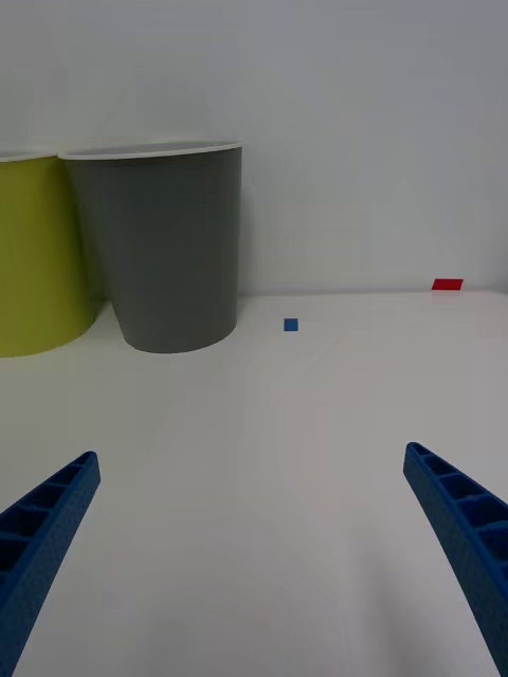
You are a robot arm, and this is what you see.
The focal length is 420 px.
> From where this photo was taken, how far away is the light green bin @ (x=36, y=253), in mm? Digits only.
514
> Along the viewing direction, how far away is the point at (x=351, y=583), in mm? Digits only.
253
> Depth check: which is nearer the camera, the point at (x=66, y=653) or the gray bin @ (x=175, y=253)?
point at (x=66, y=653)
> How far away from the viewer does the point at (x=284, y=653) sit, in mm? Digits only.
227
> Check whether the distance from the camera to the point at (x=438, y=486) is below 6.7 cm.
No.
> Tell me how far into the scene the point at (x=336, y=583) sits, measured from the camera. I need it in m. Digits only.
0.254
